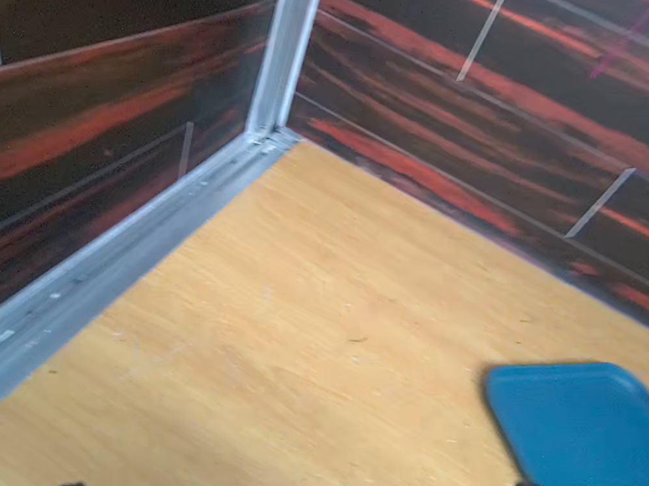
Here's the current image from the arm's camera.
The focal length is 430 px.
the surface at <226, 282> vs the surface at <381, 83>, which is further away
surface at <381, 83>
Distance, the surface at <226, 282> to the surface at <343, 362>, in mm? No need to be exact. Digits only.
130
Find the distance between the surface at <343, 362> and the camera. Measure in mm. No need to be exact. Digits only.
392
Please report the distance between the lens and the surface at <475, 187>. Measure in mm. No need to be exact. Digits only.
633
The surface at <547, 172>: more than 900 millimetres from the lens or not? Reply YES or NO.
NO
